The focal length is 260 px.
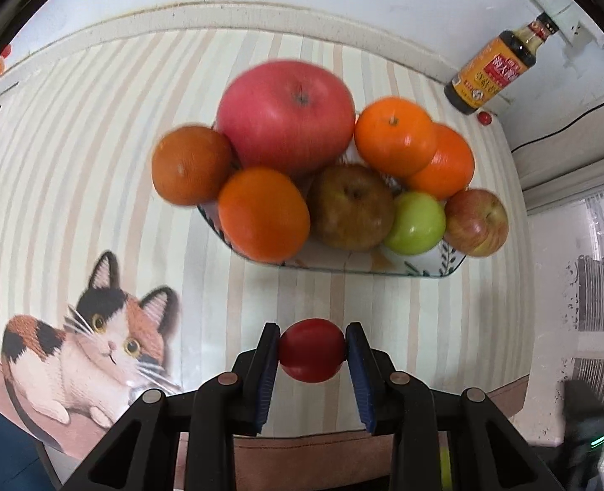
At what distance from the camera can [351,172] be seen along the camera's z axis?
6.67 inches

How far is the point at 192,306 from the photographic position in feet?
0.612

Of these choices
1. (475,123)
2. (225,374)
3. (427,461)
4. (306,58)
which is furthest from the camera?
(475,123)

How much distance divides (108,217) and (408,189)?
10.57 inches

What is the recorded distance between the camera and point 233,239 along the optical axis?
0.482 feet

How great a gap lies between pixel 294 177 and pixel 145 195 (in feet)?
0.444

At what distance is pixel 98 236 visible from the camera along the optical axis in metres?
0.178

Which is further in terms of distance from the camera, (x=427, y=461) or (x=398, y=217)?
(x=398, y=217)

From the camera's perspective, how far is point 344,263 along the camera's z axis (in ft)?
0.639

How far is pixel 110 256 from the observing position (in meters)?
0.178

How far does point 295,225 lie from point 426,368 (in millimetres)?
201

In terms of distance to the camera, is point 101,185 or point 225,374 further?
point 101,185

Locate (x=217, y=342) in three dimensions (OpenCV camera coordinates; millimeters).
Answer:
(-68, 76, 185)

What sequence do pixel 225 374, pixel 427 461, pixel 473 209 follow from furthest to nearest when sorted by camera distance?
pixel 473 209 > pixel 225 374 > pixel 427 461

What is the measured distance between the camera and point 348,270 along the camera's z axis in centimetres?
19.2

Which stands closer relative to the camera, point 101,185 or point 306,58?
point 101,185

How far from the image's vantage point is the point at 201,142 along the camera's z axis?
13.2cm

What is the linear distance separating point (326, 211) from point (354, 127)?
0.218ft

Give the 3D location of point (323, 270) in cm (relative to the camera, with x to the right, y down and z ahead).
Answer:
(1.6, 1.8, 18.8)

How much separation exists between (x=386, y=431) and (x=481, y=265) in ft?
0.926

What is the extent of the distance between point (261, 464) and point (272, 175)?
237mm

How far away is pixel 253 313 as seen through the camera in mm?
196

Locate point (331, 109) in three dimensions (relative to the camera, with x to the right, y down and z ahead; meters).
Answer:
(0.019, -0.089, 0.150)
